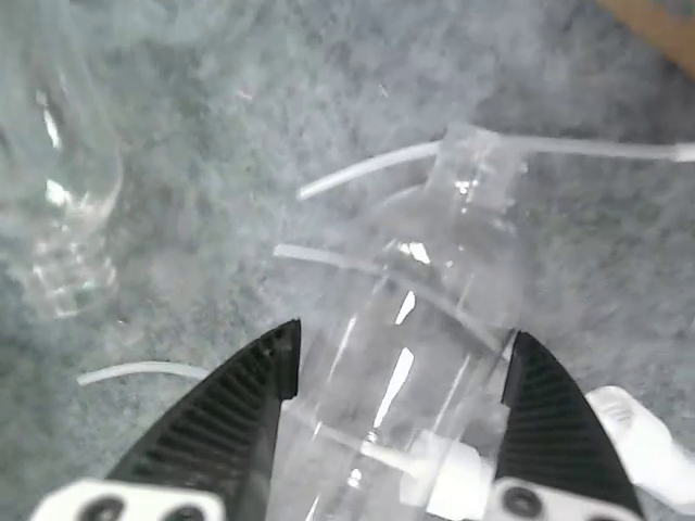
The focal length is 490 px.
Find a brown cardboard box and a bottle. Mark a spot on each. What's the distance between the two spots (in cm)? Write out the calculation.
Brown cardboard box: pixel (669, 33), depth: about 12.0 cm
Bottle: pixel (394, 379), depth: about 15.2 cm
Difference in the image plane: about 11.3 cm
Depth difference = 15.2 - 12.0 = 3.2 cm
Distance = sqrt(difference in the image plane^2 + depth difference^2) = sqrt(11.3^2 + 3.2^2) = 11.7 cm
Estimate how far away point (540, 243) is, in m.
0.138
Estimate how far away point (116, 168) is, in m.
0.131
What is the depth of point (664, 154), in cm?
13.0
